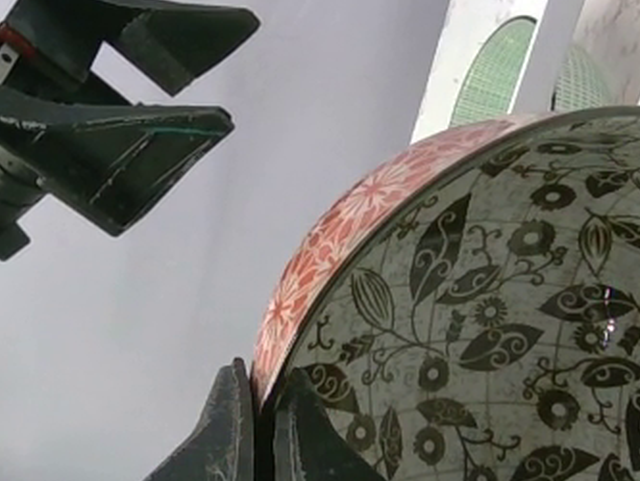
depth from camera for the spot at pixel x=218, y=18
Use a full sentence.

The spot at pixel x=218, y=18 appears at a camera distance of 41.3 centimetres.

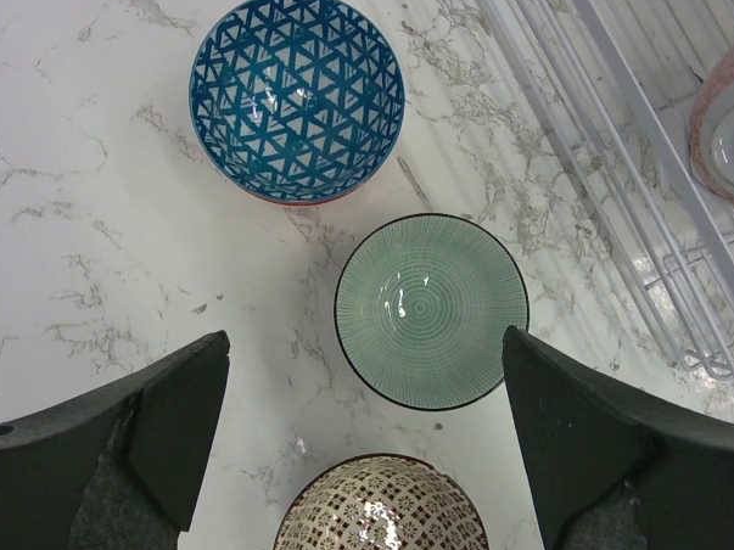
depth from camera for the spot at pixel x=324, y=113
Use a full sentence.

The spot at pixel x=324, y=113 appears at a camera distance of 31.1 centimetres.

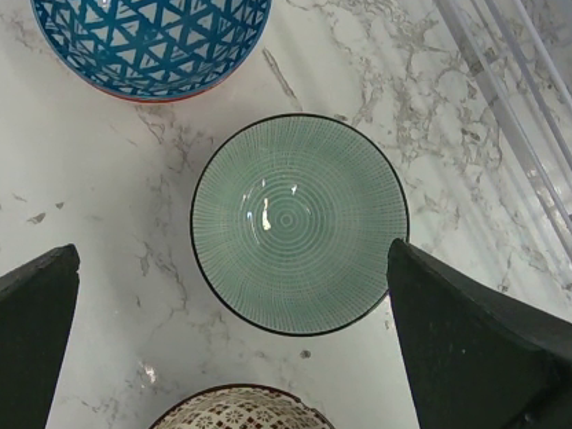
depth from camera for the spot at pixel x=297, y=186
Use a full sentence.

The spot at pixel x=297, y=186 appears at a camera distance of 31.7 centimetres.

